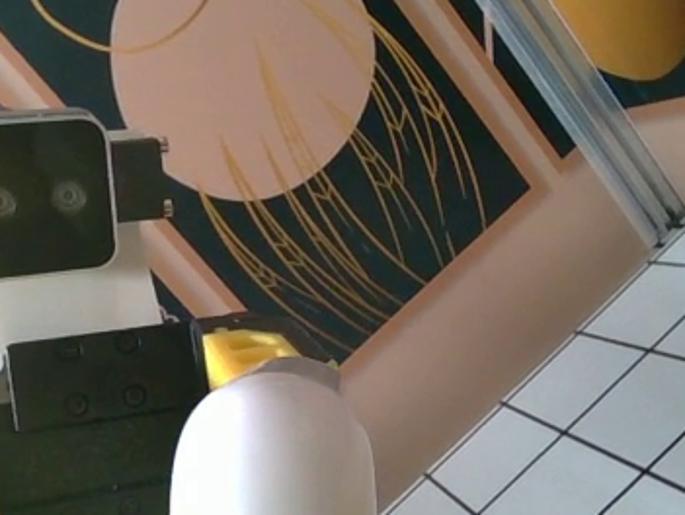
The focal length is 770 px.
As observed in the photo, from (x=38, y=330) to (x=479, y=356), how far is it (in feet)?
2.161

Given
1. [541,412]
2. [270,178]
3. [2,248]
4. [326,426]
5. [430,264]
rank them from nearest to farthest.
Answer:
[326,426] → [2,248] → [541,412] → [270,178] → [430,264]

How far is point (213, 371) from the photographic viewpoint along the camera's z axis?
188mm

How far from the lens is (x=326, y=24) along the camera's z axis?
76.8 cm

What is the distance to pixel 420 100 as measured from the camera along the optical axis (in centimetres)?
80.1

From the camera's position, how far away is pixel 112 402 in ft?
0.669

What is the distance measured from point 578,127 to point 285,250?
334 millimetres

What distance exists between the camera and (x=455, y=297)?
82.0 centimetres

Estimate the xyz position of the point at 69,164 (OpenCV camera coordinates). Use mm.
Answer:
(-71, -24, 198)

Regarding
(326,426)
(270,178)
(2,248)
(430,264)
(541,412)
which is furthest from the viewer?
(430,264)

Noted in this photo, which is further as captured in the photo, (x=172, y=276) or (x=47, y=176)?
(x=172, y=276)

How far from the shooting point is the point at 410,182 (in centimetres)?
80.3

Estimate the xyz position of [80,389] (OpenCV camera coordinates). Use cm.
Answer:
(-7.2, 3.6, 20.3)

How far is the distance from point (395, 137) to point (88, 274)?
0.607 m

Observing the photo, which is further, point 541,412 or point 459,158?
point 459,158

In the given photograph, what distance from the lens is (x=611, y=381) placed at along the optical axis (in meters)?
0.665

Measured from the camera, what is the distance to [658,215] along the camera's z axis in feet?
2.850

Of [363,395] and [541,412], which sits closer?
[541,412]

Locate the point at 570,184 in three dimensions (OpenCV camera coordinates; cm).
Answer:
(23.8, -7.5, 85.5)

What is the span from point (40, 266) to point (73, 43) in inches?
21.76

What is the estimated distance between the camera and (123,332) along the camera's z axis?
0.701 feet

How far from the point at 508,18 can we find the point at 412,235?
23.1cm

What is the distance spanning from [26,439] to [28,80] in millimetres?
566
